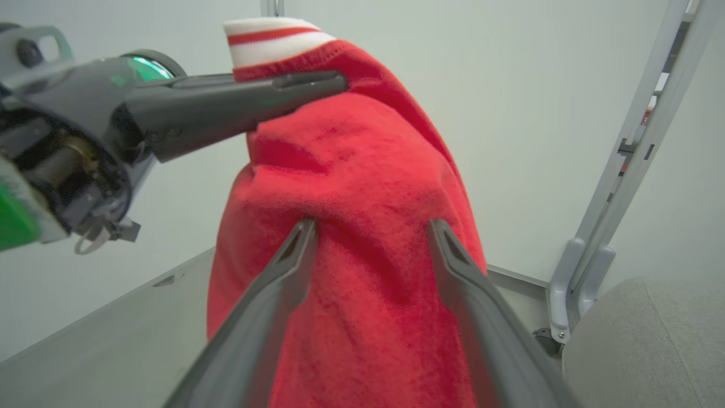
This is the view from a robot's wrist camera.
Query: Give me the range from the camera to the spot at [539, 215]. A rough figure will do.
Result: It's about 728 millimeters away.
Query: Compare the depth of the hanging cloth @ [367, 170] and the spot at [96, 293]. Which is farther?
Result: The spot at [96, 293] sits farther back.
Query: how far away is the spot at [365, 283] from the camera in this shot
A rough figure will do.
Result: I'd say 109 millimeters.
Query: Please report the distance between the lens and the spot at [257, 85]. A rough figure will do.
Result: 113 millimeters.
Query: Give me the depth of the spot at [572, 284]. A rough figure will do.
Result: It's about 729 millimeters away.
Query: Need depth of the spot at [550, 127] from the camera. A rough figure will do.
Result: It's roughly 654 millimeters from the lens.
